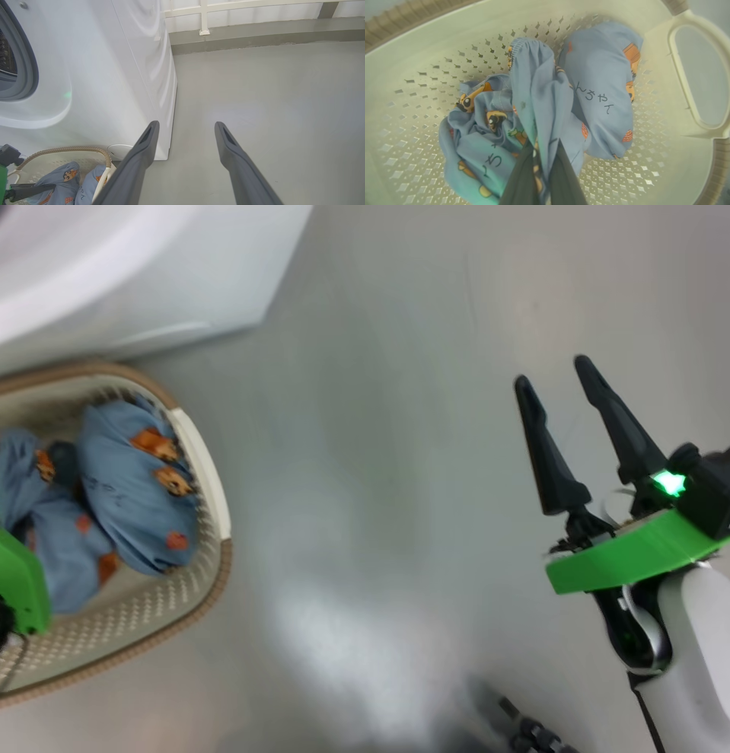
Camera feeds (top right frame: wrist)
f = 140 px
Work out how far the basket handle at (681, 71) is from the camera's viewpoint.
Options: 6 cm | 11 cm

11 cm

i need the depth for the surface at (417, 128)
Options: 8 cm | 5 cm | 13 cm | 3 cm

13 cm

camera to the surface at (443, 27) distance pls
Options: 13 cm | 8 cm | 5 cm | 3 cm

8 cm

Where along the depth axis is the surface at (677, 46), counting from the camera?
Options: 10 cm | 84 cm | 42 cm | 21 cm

10 cm

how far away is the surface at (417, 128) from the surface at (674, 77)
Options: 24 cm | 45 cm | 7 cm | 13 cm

24 cm

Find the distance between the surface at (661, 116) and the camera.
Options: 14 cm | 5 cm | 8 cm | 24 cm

14 cm

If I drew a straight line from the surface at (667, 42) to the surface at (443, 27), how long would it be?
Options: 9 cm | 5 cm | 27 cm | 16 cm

16 cm

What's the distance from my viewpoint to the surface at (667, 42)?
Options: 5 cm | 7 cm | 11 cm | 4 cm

11 cm

